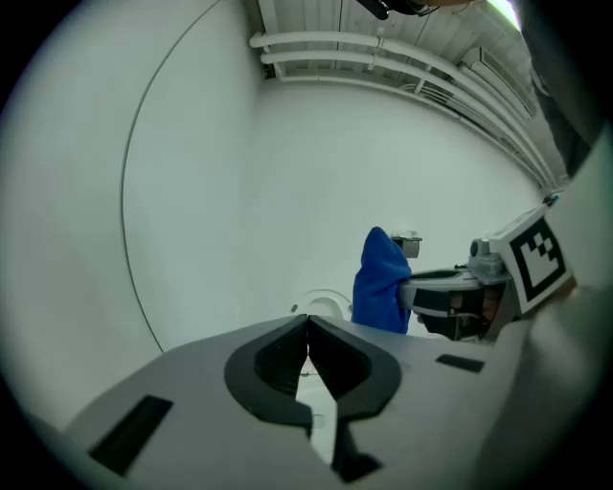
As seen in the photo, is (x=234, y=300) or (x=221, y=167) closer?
(x=221, y=167)

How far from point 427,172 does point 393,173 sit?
1.164 feet

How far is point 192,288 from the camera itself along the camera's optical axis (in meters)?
0.551

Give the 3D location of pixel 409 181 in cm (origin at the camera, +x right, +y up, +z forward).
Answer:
(77.7, 48.1, 90.9)

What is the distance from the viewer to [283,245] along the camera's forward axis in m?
0.933

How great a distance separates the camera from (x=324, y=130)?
931 mm

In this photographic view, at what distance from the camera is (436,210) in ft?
2.941

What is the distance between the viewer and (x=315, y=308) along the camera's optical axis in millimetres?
651

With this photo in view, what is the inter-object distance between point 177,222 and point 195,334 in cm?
52.8

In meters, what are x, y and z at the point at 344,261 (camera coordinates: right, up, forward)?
(0.245, -0.111, 0.920)

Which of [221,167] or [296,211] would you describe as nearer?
[221,167]

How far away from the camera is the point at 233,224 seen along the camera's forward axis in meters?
0.873

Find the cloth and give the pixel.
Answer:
[381,285]

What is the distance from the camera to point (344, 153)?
92.5 centimetres

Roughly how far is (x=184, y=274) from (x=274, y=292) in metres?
0.560

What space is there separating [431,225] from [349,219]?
673mm

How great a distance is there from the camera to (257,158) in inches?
37.08
